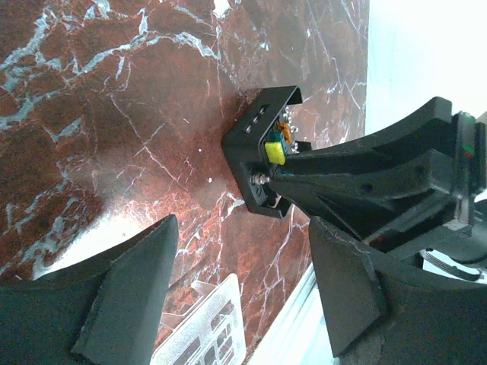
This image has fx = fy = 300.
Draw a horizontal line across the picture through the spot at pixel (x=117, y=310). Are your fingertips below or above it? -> above
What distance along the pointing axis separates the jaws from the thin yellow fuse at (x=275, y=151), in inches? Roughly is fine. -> 3
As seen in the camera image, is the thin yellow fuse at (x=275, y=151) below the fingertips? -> no
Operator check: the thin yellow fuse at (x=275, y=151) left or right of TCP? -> right
